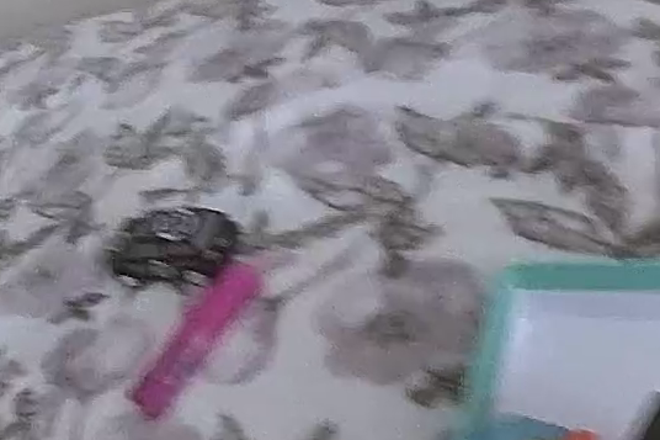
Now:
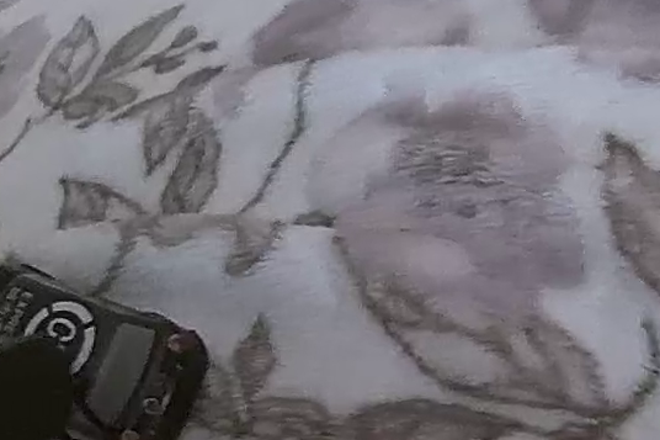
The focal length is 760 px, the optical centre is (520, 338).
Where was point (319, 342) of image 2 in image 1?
[287, 209]
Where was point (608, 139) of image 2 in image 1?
[396, 107]
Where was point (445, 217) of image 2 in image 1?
[332, 152]
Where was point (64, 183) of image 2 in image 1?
[143, 193]
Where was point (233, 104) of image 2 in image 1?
[225, 138]
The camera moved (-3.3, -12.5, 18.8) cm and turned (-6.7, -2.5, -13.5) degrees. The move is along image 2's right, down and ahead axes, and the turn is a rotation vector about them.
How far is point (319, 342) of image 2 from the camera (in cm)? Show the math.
In image 1: (287, 209)
Lens distortion: too large to triangulate
Depth ≈ 15.3 cm
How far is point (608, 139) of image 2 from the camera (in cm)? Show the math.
In image 1: (396, 107)
Lens distortion: too large to triangulate
Depth ≈ 17.2 cm
